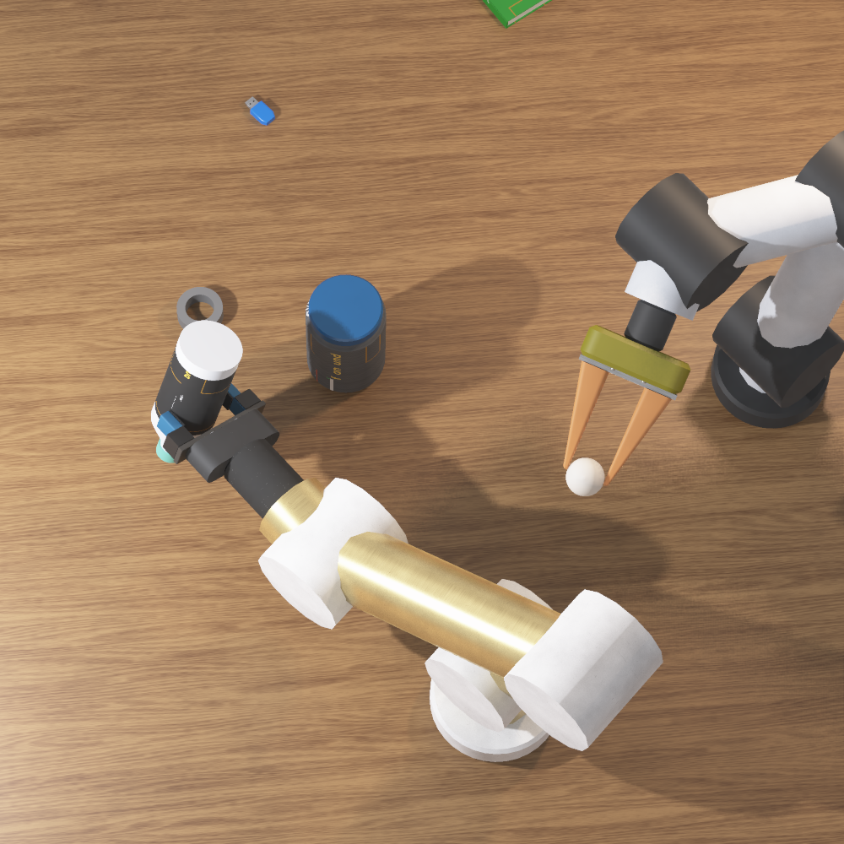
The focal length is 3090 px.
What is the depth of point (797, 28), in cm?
359.8
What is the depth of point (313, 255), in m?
3.467
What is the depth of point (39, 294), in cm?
344.1
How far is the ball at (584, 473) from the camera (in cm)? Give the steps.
Real span ≈ 3.9 cm
Edge pixels: (584, 457), (584, 495)
Apparent span = 495 − 457 = 38 px
Depth = focal length × real span ÷ apparent span = 3090 × 3.9 ÷ 38 = 317.1 cm
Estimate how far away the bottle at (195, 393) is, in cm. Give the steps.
Real span ≈ 6.6 cm
Edge pixels: (163, 380), (222, 404)
Apparent span = √((222 − 163)² + (404 − 380)²) = 64 px
Depth = focal length × real span ÷ apparent span = 3090 × 6.6 ÷ 64 = 318.7 cm
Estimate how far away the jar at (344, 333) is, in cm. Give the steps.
Real span ≈ 8.4 cm
Edge pixels: (306, 333), (385, 333)
Apparent span = 385 − 306 = 79 px
Depth = focal length × real span ÷ apparent span = 3090 × 8.4 ÷ 79 = 328.6 cm
